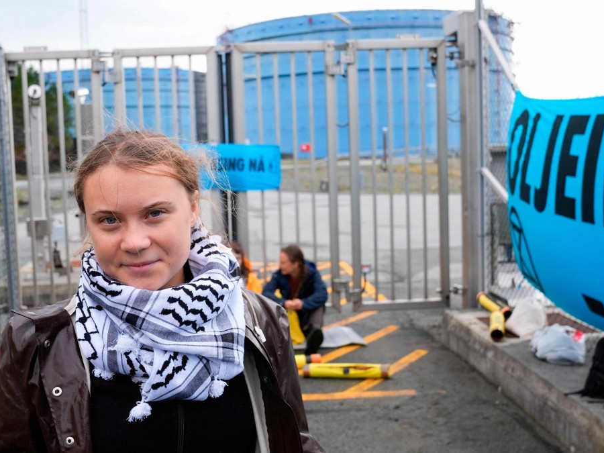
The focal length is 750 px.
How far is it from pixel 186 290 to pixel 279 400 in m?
0.36

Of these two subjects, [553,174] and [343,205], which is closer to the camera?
[553,174]

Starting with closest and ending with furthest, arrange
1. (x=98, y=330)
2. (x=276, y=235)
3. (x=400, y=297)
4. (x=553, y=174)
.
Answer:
(x=98, y=330), (x=553, y=174), (x=400, y=297), (x=276, y=235)

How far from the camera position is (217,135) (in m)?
7.13

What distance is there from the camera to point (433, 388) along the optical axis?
549 centimetres

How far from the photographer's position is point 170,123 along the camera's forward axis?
7.50m

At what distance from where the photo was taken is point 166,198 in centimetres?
170

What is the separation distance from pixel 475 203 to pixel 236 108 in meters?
2.43

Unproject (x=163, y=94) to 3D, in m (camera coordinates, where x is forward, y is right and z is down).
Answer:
(7.34, -1.36, -1.29)

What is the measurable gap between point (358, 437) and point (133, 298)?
327 centimetres

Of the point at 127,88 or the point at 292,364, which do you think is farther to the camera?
the point at 127,88

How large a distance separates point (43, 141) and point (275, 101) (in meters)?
2.25

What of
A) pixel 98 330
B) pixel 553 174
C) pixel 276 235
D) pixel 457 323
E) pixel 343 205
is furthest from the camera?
pixel 343 205

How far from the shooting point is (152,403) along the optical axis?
5.55ft

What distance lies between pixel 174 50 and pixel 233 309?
5545 mm

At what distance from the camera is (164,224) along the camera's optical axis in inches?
67.1

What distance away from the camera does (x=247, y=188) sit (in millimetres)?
7052

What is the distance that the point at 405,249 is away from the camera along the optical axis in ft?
43.9

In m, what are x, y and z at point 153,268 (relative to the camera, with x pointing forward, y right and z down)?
(1.71, -0.34, 0.10)

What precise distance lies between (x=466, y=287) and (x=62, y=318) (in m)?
5.82

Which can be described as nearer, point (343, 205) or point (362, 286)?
point (362, 286)

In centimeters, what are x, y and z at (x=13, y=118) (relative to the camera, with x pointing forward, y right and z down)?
(718, -277, -104)

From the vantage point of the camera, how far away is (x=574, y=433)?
13.6ft
